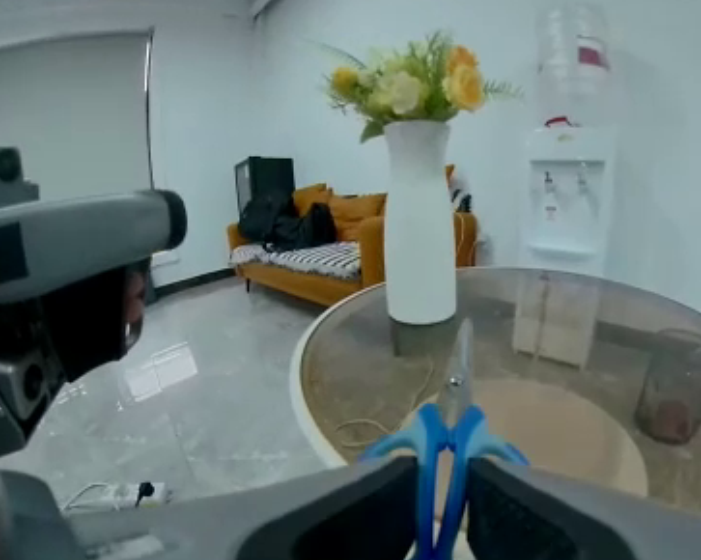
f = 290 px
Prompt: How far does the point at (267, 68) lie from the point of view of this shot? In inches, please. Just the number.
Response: 108.5

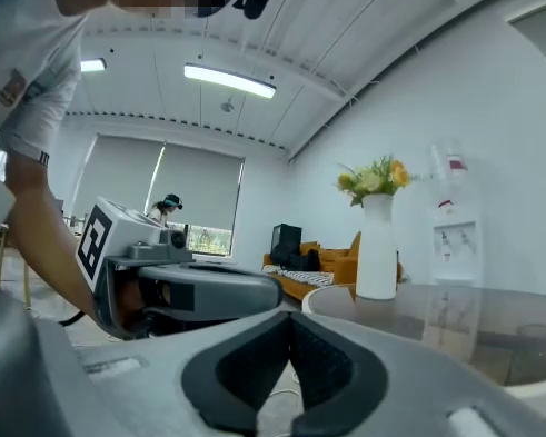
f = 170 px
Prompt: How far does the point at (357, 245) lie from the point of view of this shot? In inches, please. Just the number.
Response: 59.5

